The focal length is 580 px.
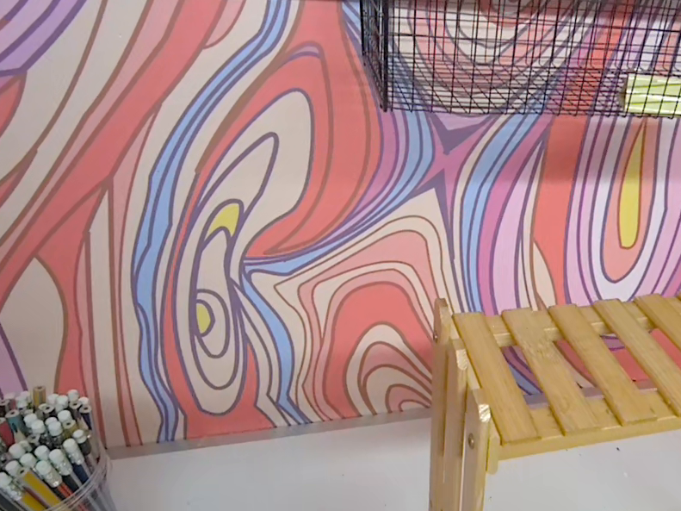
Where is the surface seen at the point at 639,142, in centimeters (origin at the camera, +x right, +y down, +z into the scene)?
(33.0, -11.8, 59.4)

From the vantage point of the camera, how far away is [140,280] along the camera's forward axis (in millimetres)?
615

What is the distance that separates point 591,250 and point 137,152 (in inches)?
18.90

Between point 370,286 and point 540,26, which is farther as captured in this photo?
point 370,286

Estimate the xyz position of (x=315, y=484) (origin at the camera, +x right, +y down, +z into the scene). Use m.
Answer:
(-0.021, 0.221, 0.598)

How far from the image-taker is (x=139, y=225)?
0.59 meters

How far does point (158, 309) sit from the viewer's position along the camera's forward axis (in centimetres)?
62.9

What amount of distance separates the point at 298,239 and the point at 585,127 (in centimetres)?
32.0

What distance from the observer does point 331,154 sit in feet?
1.90

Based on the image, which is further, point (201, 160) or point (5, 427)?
point (201, 160)

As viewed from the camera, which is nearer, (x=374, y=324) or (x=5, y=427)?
(x=5, y=427)

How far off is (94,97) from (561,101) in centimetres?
41.4

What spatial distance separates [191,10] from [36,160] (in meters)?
0.18

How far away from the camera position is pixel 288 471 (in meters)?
0.62

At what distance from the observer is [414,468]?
602 millimetres

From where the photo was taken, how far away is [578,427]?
0.25 meters

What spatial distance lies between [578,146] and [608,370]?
37.1 centimetres

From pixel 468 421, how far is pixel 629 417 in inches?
3.07

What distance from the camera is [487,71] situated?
55.5 centimetres

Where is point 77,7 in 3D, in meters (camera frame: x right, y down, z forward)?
(-0.193, -0.177, 0.524)

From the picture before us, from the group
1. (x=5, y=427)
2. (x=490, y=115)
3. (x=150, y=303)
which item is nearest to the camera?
(x=5, y=427)

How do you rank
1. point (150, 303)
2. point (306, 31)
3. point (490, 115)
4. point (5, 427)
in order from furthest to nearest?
point (150, 303) → point (490, 115) → point (306, 31) → point (5, 427)

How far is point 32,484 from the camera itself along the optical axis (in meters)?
0.40
